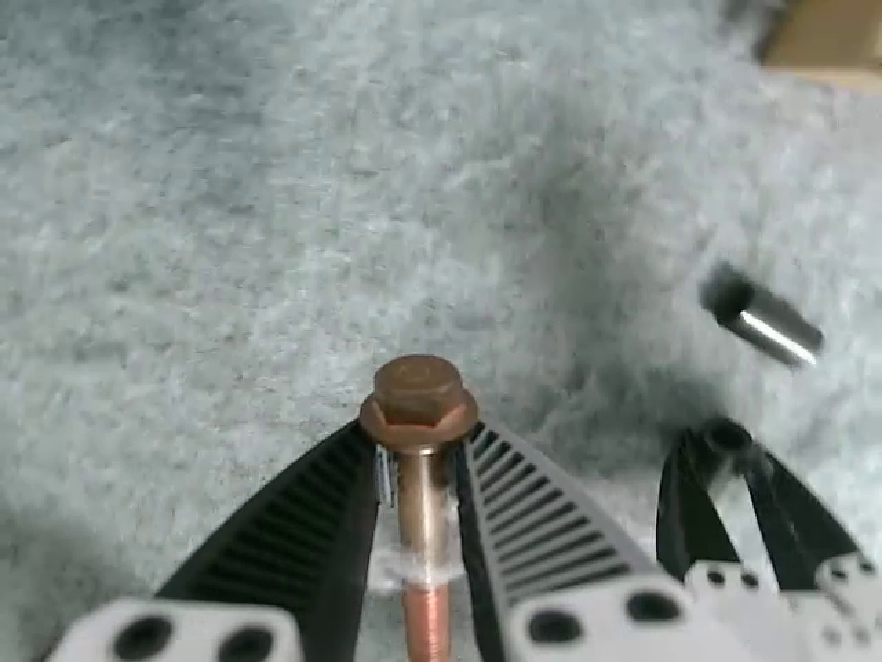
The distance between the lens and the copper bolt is 11.2 cm.
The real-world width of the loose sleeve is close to 1.9 cm.
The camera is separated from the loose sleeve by 21.7 cm.
